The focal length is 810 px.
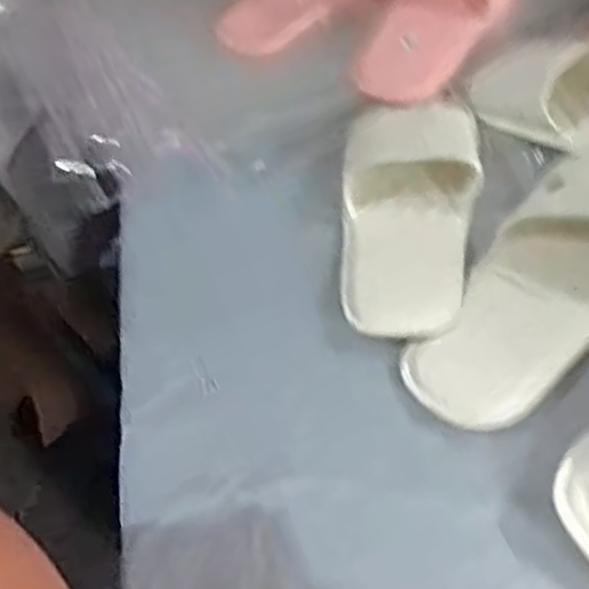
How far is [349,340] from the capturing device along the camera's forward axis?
0.520 metres

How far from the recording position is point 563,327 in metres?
0.482

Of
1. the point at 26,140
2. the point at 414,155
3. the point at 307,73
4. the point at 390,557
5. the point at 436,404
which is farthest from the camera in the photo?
the point at 26,140

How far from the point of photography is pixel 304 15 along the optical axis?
683 mm

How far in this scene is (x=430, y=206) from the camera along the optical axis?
55.8 centimetres

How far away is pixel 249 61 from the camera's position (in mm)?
669

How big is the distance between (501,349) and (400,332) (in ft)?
0.212

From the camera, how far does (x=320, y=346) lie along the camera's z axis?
0.523 metres

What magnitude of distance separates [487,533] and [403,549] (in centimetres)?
4.7

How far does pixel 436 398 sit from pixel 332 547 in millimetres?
107

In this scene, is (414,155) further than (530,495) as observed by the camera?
Yes

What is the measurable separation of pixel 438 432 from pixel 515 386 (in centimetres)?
5.4

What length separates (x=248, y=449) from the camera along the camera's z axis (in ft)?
1.604

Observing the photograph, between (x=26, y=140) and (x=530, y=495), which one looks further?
(x=26, y=140)

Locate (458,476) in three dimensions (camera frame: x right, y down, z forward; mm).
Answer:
(95, 105, 461)

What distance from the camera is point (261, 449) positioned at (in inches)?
19.22

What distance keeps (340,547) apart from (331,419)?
0.257 ft

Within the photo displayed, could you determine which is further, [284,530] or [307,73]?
[307,73]

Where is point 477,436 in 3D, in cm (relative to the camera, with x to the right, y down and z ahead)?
(11.0, 8.5, 47.6)

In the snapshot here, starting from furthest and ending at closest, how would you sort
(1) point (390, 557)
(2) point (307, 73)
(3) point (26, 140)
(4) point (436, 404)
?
(3) point (26, 140), (2) point (307, 73), (4) point (436, 404), (1) point (390, 557)

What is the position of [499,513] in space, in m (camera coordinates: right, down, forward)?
(0.114, 0.122, 0.444)

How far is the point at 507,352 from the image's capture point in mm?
484

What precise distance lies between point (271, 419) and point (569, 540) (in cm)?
18.6
